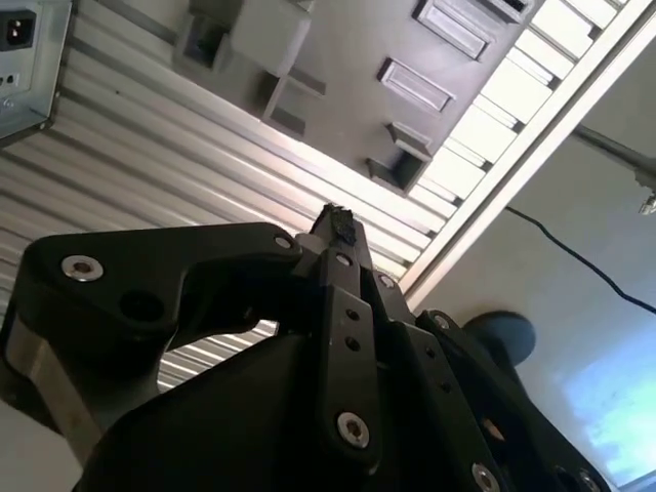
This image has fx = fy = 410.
checking depth order, the spot at (132,110) or the spot at (203,290) nearer the camera?
A: the spot at (132,110) B: the spot at (203,290)
B: the spot at (203,290)
Would you say the spot at (352,43) sits under 20 centimeters away from the camera?
A: No B: Yes
A: No
Estimate the camera's range to the spot at (338,267).
A: 11.2 centimeters B: 116.6 centimeters C: 53.4 centimeters D: 24.4 centimeters
A: 11.2 centimeters
More than 100 centimeters between the camera and the spot at (523,341)?
A: No B: Yes
B: Yes
